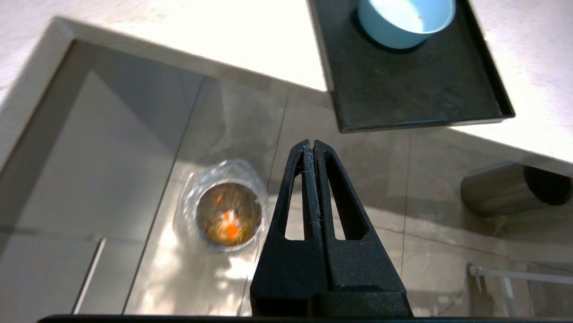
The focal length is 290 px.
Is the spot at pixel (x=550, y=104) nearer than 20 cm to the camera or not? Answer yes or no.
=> No
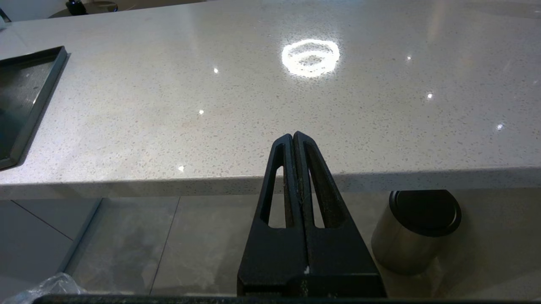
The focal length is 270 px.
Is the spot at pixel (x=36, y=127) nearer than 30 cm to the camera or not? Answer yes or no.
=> No
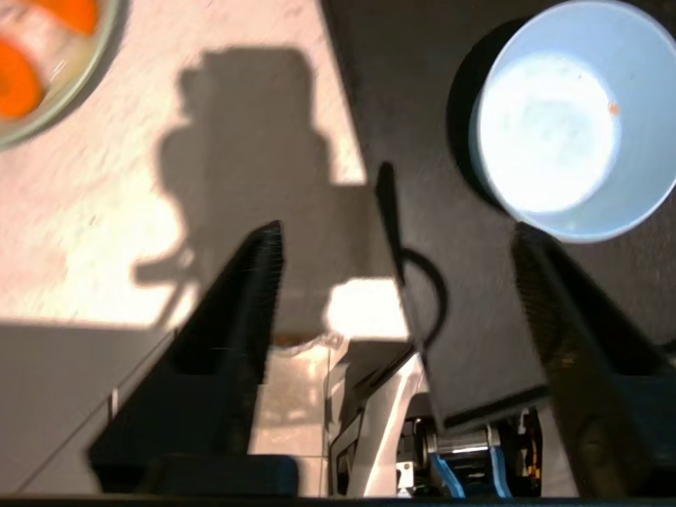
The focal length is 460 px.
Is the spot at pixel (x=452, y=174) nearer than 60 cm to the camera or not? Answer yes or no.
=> Yes
